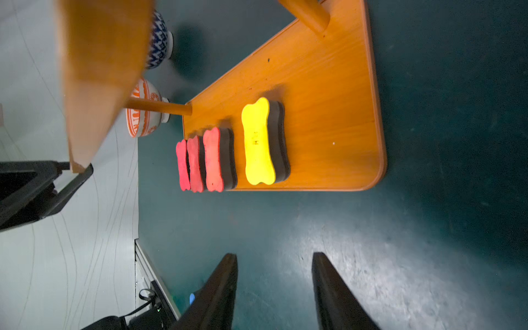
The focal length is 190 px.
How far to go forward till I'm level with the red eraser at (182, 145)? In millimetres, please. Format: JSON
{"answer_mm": 190}
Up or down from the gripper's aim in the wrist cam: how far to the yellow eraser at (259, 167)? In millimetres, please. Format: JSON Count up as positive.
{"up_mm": 10}
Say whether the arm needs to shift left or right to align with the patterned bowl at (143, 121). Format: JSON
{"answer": "left"}
